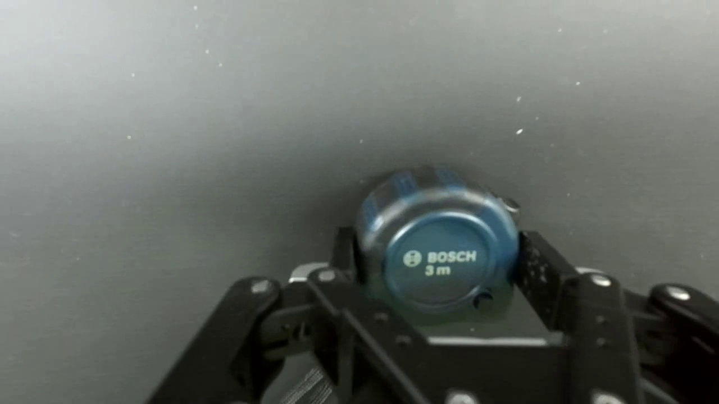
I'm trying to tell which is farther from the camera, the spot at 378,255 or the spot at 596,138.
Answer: The spot at 596,138
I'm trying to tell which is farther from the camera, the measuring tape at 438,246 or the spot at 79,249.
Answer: The spot at 79,249
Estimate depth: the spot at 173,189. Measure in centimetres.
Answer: 17 centimetres
